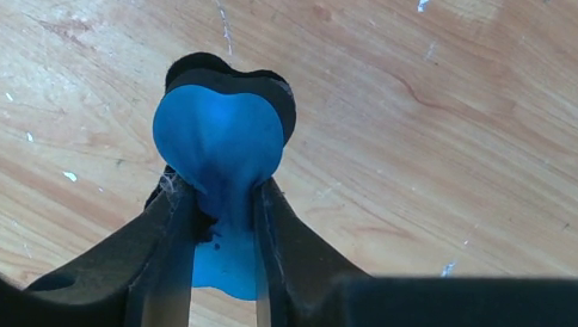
In this image, which is closer: the spot at (410, 309) or the blue eraser at (220, 133)?
The spot at (410, 309)
How much distance lies between the blue eraser at (220, 133) and the spot at (382, 135), point to point in m?
Approximately 0.132 meters
Okay, the spot at (189, 47) versus the spot at (448, 232): which one's closer to the camera?
The spot at (189, 47)
Give me the depth of the spot at (159, 38). I need it in m.
Approximately 0.220 meters
Give me the range from the camera to the spot at (510, 254). I need it in m.
Approximately 0.267 meters
How much distance lies between the spot at (98, 121) and the spot at (510, 254), point to point in m?
Approximately 0.211 meters
Could you estimate how far the spot at (382, 135) is from the camera in m?
Approximately 0.241 meters
Taking depth into account, what's the distance between the spot at (159, 38) and the spot at (410, 309) in m?
Approximately 0.206 meters
